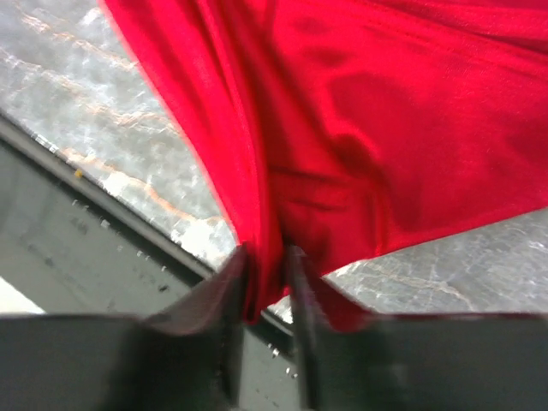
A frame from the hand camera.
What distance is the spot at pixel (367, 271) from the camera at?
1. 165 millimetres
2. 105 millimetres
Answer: 1.
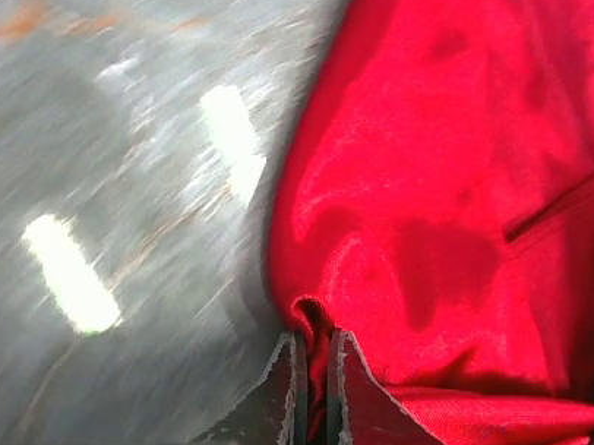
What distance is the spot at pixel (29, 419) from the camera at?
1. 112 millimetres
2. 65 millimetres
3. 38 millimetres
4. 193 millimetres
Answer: 1.
